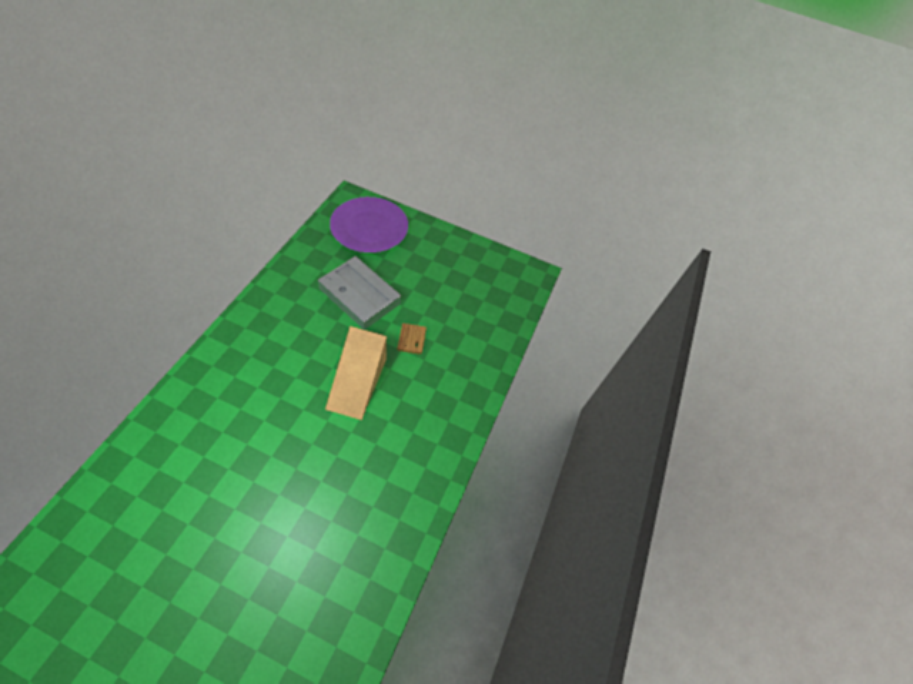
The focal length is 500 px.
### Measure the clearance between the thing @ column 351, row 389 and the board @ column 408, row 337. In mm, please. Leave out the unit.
32

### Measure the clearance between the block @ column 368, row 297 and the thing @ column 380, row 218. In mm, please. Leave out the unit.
34

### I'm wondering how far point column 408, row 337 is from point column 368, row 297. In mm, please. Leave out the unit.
135

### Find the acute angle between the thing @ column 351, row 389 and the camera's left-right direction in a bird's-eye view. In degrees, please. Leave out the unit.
75

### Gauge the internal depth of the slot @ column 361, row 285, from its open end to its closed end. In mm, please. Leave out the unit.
9

